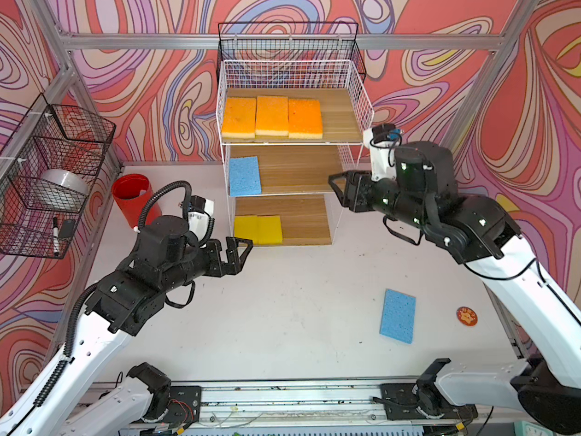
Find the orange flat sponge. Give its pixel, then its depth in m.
(238, 120), 0.707 m
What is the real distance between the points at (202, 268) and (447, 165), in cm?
40.9
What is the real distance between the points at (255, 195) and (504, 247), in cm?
51.7
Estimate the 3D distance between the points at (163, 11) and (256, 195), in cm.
54.6
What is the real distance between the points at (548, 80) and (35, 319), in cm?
136.0
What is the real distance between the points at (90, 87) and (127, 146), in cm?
24.9
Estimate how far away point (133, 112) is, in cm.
110.8
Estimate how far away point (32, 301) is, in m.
0.808
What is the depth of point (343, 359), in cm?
81.4
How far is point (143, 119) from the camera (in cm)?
112.9
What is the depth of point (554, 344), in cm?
39.7
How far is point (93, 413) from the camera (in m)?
0.536
